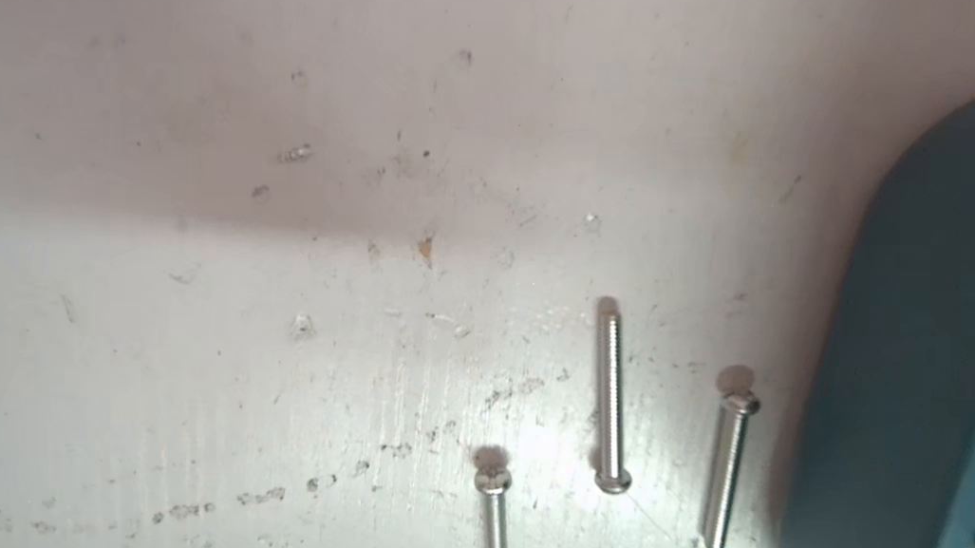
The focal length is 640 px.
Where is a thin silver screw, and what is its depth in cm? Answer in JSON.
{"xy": [736, 404], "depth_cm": 16.1}
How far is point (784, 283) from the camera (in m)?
0.159
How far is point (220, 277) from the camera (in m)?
0.151
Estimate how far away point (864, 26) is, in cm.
14.6
